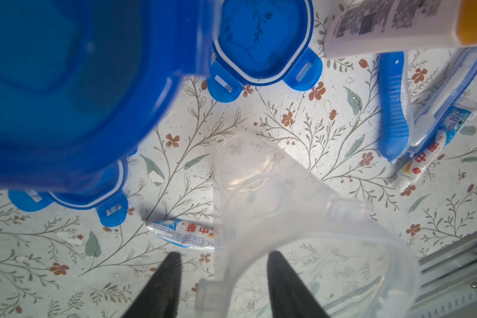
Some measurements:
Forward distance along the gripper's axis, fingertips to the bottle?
Roughly 4.2 centimeters ahead of the tips.
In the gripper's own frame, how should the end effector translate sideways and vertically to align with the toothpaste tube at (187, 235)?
The sideways and vertical offset from the gripper's axis to the toothpaste tube at (187, 235) is 4.6 centimeters to the left and 8.7 centimeters down.
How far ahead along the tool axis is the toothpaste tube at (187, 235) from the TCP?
9.2 centimeters more.
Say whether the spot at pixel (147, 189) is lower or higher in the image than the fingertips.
The spot at pixel (147, 189) is higher in the image.
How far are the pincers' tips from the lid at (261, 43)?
It's 15.2 centimeters.
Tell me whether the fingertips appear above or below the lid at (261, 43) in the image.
The fingertips appear below the lid at (261, 43) in the image.
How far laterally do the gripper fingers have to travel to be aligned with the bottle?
8.9 centimeters to the right to line up with the bottle.
